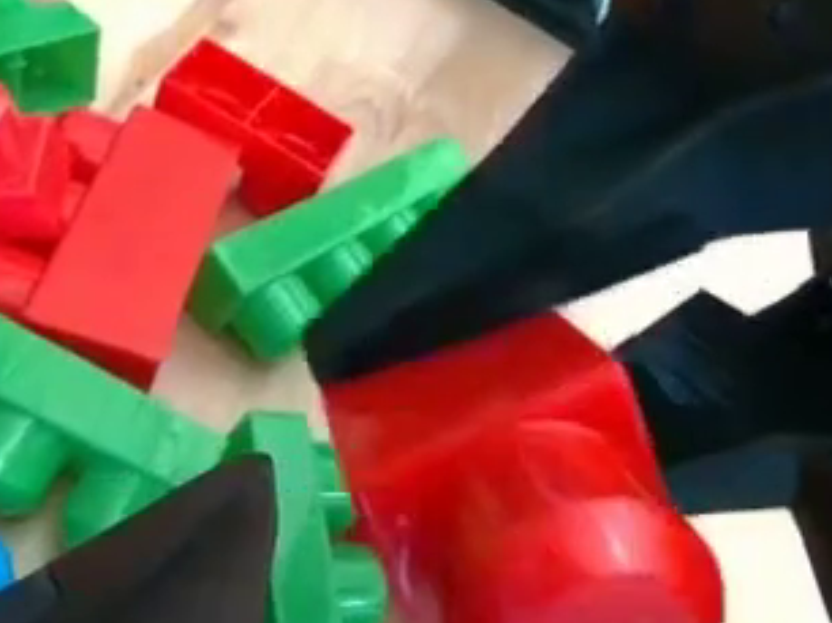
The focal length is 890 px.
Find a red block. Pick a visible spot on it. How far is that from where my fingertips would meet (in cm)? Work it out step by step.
Where the fingertips would meet: pixel (529, 486), depth: about 10.9 cm
Red block: pixel (556, 578), depth: about 8.6 cm
Ahead = object depth - fingertip depth = 8.6 - 10.9 = -2.3 cm
Right of the fingertips: about 0.0 cm
Down from the fingertips: about 0.5 cm
Total distance = sqrt(ahead^2 + right^2 + down^2) = sqrt((-2.3)^2 + 0.0^2 + 0.5^2) = 2.4 cm
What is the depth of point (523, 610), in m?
0.09
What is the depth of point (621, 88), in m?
0.13
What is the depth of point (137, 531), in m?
0.08
